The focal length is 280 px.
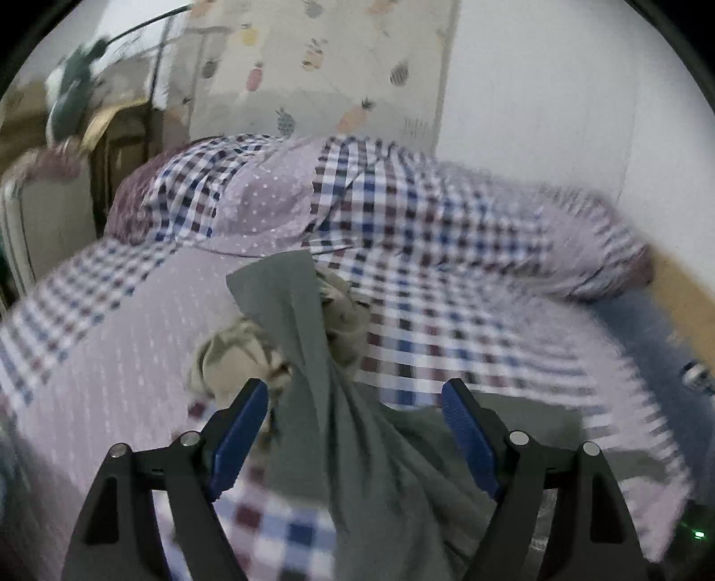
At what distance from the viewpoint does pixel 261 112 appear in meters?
0.842

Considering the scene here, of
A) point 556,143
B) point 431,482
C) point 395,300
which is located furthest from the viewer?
point 556,143

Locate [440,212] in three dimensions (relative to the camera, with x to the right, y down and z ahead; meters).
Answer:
(0.204, -0.227, 0.585)

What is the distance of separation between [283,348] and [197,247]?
1.381 feet

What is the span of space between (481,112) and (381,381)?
106.8cm

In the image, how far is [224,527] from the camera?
0.555 ft

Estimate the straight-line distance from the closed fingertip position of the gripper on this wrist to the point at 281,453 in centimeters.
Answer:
13.7

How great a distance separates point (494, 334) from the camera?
47.1cm

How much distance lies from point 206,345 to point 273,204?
0.394 meters

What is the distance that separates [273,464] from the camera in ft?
0.680

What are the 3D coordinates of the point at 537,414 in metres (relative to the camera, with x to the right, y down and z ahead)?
(0.279, 0.156, 0.325)

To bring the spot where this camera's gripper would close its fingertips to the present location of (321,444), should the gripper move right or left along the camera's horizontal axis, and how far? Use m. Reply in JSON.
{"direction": "left", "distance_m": 0.027}

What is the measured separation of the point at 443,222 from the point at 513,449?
24.13 inches

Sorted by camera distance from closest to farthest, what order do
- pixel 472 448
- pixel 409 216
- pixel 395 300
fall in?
1. pixel 472 448
2. pixel 395 300
3. pixel 409 216

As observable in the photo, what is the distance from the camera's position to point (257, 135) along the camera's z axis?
77.0 cm

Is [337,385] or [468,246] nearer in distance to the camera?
[337,385]

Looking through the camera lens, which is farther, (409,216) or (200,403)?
(409,216)

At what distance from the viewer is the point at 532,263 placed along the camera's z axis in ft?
2.013

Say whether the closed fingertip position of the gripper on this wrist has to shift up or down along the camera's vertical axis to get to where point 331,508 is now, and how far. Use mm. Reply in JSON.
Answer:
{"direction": "down", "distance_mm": 136}

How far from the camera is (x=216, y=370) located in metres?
0.268

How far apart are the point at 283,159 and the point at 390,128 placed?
54.3 cm

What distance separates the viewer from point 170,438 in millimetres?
232

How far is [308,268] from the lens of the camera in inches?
13.66

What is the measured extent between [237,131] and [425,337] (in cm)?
107.3

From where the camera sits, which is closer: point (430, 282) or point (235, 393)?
point (235, 393)

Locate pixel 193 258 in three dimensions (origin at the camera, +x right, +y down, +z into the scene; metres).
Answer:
(-0.335, -0.110, 0.507)

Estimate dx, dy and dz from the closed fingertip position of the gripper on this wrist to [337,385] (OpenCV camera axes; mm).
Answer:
(-14, 37, 127)
